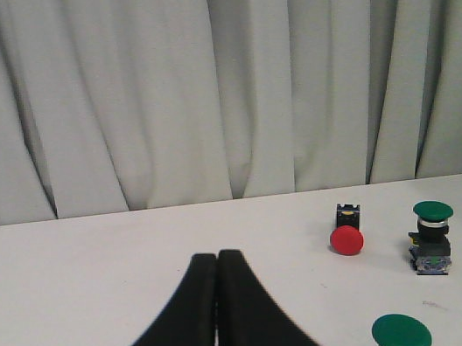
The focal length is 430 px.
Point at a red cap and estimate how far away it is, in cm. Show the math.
Location: (346, 239)
Opposite edges: (330, 240), (363, 240)
Size in the image = 363 - 330 = 33 px
Actual size ≈ 3.8 cm
Depth = focal length · actual size / size in the image = 430 · 3.8 / 33 = 49.5 cm
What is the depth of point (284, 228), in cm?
59.5
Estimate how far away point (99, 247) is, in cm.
58.4
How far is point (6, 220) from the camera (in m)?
0.661
